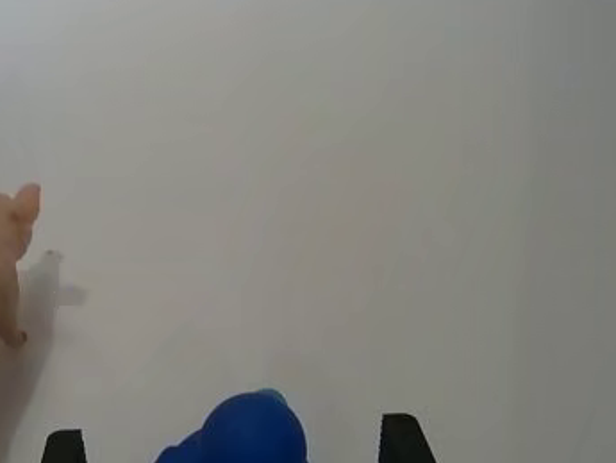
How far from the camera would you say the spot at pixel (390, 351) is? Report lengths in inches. ~9.2 in.
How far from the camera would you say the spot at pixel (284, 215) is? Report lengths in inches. ~10.6 in.
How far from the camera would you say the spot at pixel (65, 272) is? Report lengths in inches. ~9.2 in.
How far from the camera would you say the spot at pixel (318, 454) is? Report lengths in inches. ~8.0 in.
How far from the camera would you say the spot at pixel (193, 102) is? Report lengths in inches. ~12.1 in.
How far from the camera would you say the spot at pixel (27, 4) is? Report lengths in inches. ~13.5 in.
